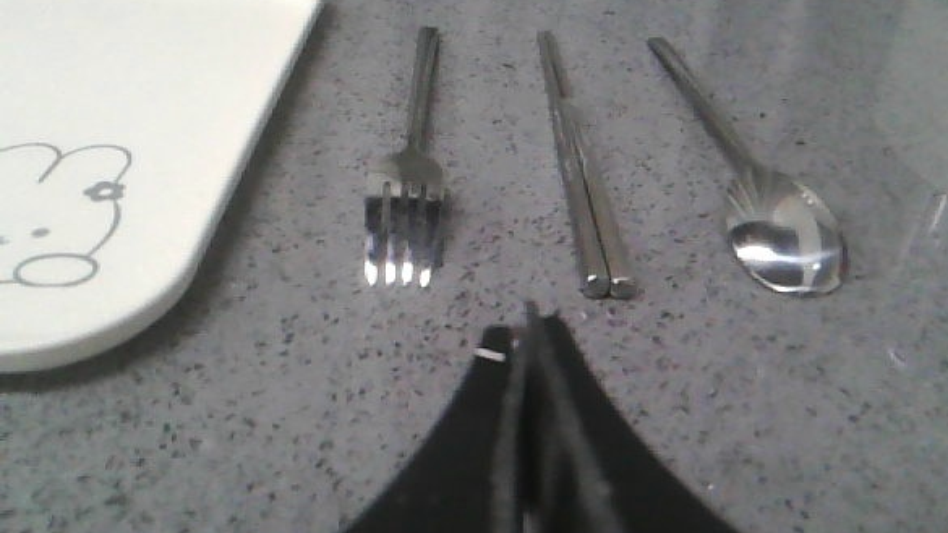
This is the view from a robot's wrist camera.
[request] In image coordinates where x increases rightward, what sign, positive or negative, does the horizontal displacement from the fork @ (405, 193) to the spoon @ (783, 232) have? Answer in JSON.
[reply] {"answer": "positive"}
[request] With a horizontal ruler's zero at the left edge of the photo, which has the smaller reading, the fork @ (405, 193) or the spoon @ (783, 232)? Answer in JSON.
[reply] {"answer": "the fork"}
